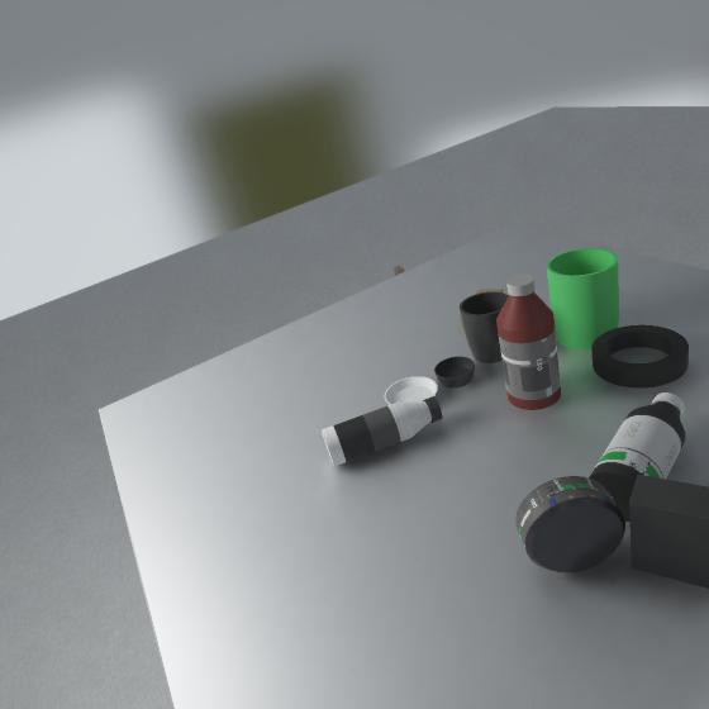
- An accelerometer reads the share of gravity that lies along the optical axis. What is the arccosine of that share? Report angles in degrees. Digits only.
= 61
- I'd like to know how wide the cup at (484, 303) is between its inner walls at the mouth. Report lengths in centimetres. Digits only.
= 6
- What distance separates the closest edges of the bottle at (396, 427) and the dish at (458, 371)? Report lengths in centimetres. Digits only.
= 6
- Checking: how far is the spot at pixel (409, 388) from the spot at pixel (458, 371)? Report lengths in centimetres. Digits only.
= 7
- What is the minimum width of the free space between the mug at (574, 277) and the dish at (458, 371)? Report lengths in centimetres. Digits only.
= 13
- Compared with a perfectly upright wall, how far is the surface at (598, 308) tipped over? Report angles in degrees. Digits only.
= 1
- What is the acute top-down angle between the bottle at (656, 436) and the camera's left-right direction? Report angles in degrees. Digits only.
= 50
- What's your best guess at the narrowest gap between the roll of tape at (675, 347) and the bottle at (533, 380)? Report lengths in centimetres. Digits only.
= 5
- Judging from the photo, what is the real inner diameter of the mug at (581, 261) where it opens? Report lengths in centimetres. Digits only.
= 8
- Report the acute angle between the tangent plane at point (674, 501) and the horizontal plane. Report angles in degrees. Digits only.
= 0
